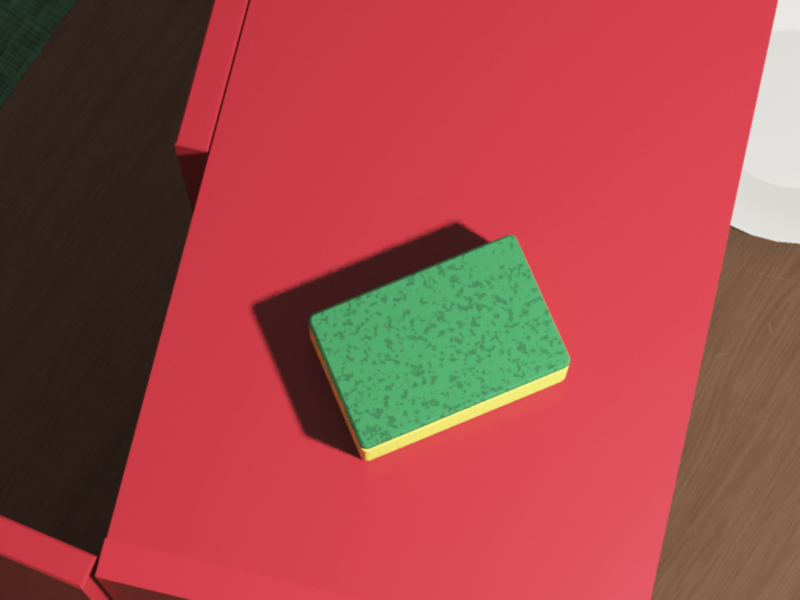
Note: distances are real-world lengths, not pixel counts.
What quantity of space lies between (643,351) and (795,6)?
756mm

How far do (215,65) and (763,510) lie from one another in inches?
28.22

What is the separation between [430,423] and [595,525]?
78mm

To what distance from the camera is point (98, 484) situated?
1.64 meters

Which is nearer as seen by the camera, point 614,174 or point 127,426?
point 614,174

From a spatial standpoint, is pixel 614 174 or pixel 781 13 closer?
pixel 614 174

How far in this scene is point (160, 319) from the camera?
1.66 meters

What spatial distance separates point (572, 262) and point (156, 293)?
27.30 inches

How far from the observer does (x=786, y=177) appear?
168.6cm

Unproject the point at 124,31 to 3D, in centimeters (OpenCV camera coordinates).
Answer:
(-18.6, -18.1, 171.2)

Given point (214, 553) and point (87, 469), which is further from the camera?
point (87, 469)

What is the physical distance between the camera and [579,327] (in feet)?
3.30

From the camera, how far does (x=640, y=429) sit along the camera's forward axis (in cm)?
99.7

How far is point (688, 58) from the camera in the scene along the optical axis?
1.03 meters

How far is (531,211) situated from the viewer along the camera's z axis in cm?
101.9

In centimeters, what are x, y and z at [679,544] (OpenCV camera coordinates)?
(18.0, 15.7, 163.0)

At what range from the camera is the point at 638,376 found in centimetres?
100.3

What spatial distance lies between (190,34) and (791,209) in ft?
1.38

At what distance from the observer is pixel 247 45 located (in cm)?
103.5

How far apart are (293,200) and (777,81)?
75.2 cm

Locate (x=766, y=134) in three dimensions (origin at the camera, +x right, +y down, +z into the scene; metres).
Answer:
(0.245, -0.111, 1.693)
